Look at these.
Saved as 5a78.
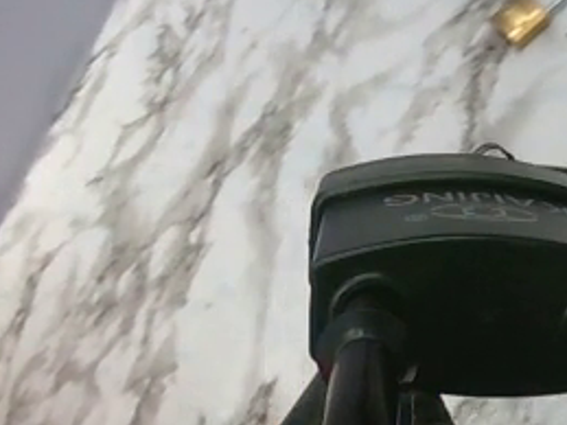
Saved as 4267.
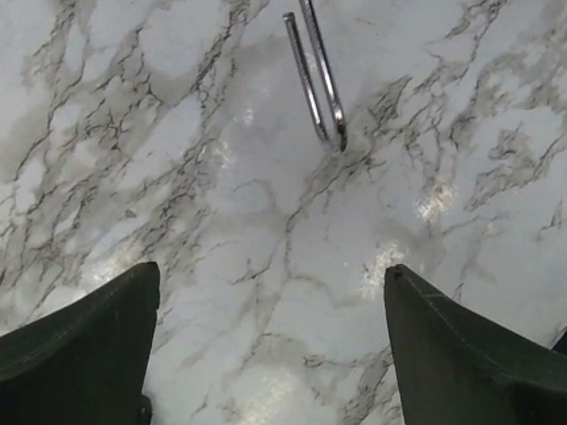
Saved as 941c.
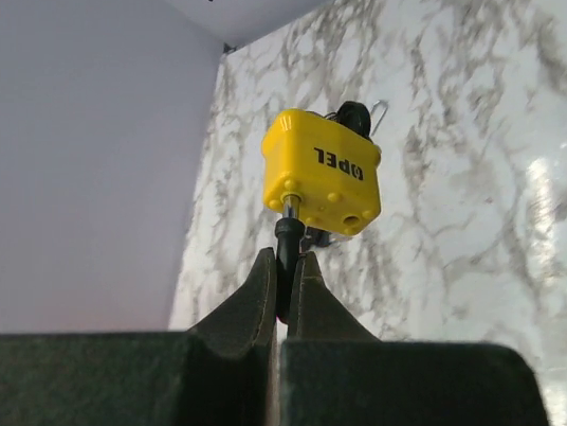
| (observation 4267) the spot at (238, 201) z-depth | 0.336 metres. |
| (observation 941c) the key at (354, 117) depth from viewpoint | 0.184 metres. |
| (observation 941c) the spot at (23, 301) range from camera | 0.654 metres. |
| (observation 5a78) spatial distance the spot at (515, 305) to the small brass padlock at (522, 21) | 0.449 metres. |
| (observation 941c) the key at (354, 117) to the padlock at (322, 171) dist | 0.049 metres. |
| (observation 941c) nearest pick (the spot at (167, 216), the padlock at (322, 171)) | The padlock at (322, 171). |
